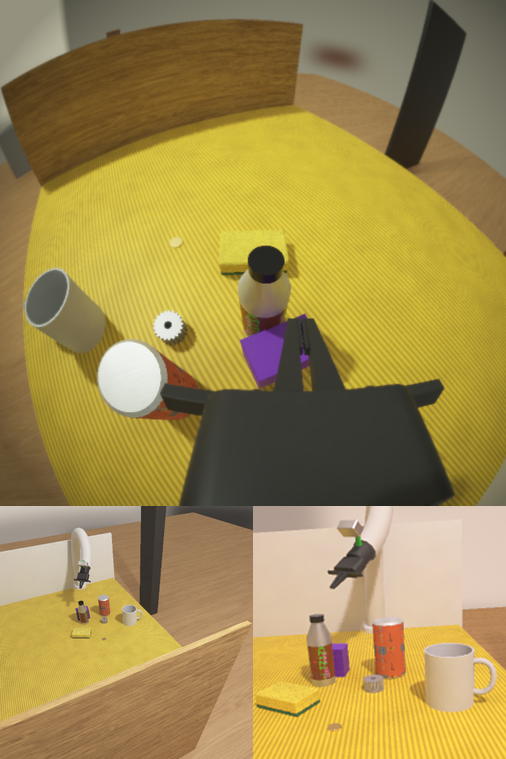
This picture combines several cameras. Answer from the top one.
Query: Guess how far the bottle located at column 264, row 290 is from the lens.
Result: 204 mm.
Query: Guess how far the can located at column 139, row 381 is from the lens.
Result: 156 mm.
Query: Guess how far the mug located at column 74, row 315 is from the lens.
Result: 238 mm.
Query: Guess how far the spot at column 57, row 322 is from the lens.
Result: 215 mm.
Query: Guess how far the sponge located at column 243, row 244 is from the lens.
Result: 359 mm.
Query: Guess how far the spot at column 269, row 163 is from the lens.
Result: 552 mm.
